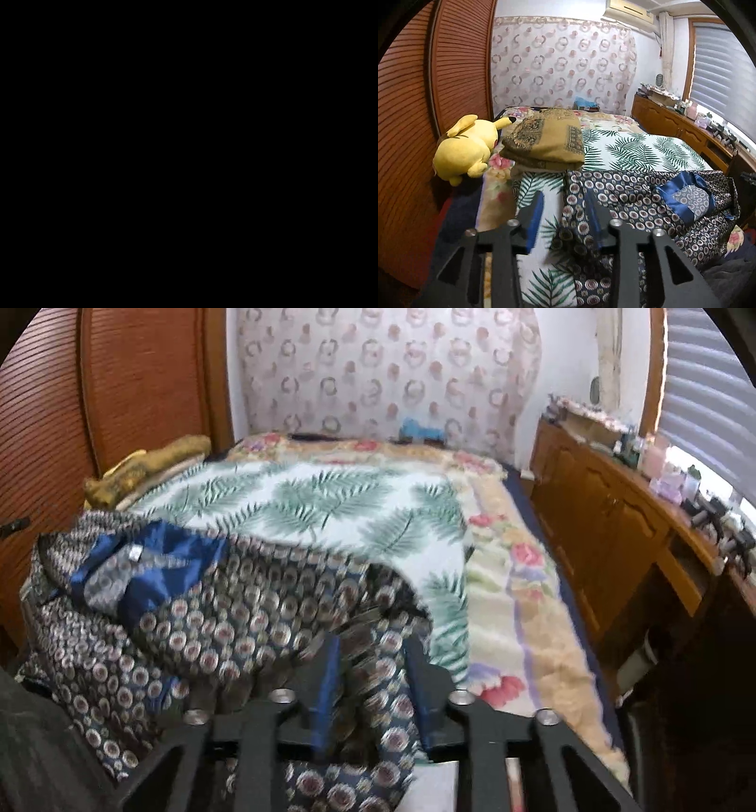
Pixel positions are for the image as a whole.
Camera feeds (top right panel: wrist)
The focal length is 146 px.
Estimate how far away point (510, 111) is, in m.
1.280
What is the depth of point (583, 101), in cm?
201.4
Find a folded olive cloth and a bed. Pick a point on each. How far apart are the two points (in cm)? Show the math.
Folded olive cloth: at (545, 142), depth ≈ 28.3 cm
Bed: at (638, 151), depth ≈ 39.5 cm
Offset in the image plane ≈ 25.5 cm
Depth offset = 39.5 - 28.3 = 11.2 cm
Straight-line distance = √(offset in the image plane² + depth offset²) = √(25.5² + 11.2²) = 27.9 cm
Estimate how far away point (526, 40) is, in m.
1.454
